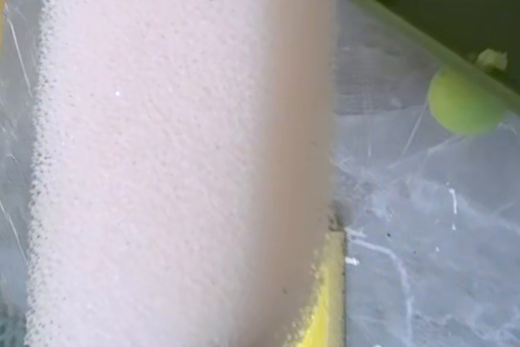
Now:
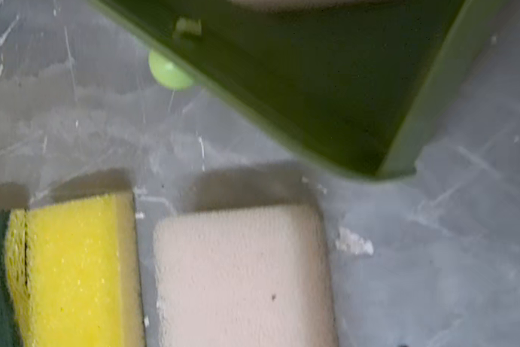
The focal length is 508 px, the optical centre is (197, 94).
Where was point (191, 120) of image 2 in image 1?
[439, 165]
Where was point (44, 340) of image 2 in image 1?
out of view
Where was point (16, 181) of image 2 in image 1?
hidden
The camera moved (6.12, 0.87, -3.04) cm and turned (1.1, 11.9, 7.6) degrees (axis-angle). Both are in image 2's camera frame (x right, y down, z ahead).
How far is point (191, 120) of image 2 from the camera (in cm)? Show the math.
Same point in image 1: (439, 165)
Lens distortion: small
Corrected for the turn = (439, 165) rotated by (-1.1, -11.9, -7.6) degrees = (327, 146)
Parallax in x = 327 - 191 = 136 px
Pixels from centre = 327 - 197 = 130 px
Depth = (focal length * move right - pixels from centre * move ahead) / parallax = (508 * 6.12 - 130 * (-3.04)) / 136 = (3108.96 - (-395.2)) / 136 = 3504.16 / 136 = 25.8 cm
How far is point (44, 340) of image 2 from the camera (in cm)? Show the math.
Same point in image 1: out of view, so can't triangulate
Depth ~ 27.7 cm
